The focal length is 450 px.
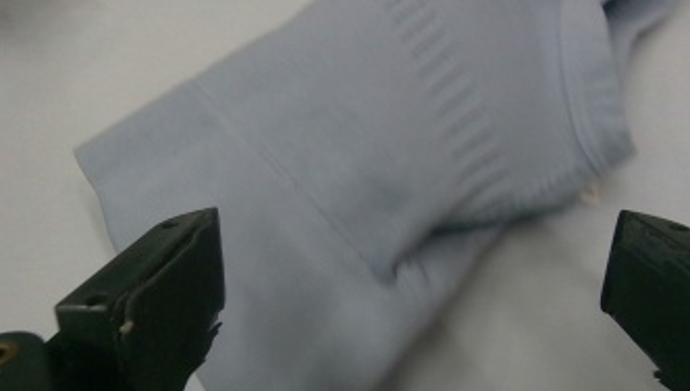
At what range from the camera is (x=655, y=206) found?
161 millimetres

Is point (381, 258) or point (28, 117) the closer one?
point (381, 258)

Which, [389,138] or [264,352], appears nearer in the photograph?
[264,352]

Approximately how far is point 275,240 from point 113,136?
92mm

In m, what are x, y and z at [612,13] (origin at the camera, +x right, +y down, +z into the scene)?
(0.135, -0.092, 0.223)

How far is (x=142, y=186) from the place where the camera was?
0.596ft

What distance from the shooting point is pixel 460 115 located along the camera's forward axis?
0.16 metres

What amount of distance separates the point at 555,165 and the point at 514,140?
1.8 cm

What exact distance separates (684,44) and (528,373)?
0.616ft

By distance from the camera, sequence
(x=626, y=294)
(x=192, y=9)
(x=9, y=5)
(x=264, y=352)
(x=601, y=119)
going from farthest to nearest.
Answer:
(x=9, y=5)
(x=192, y=9)
(x=601, y=119)
(x=264, y=352)
(x=626, y=294)

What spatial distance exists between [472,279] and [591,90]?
84 millimetres

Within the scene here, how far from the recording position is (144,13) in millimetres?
307

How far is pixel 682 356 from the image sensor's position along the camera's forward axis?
2.74 inches

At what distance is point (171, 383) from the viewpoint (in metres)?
0.07

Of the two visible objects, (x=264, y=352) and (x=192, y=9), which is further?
(x=192, y=9)

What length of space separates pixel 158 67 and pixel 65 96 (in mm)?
53

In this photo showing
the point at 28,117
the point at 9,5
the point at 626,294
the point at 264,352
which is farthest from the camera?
the point at 9,5

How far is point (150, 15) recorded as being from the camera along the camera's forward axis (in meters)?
0.30

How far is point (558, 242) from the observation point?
0.519ft

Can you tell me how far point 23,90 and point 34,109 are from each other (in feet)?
0.08

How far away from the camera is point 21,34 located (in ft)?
1.03

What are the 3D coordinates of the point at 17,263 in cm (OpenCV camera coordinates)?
(-13.3, 2.8, 18.9)

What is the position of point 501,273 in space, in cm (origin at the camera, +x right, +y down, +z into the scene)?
(5.5, 2.7, 15.4)
